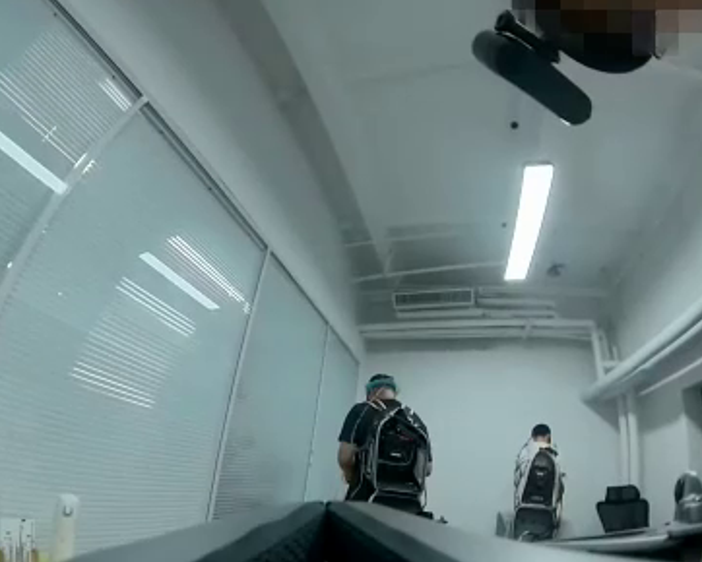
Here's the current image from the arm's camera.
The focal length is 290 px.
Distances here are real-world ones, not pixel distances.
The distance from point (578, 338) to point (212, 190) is 3.75 m.
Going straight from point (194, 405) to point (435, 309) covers 2.71 m.
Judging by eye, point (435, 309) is 3.23 m from the camera.
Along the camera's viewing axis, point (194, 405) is 1.06 m out.
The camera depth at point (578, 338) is 2.90 m.
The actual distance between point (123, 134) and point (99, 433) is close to 1.10 m.
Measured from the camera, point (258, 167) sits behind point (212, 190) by 0.42 m.
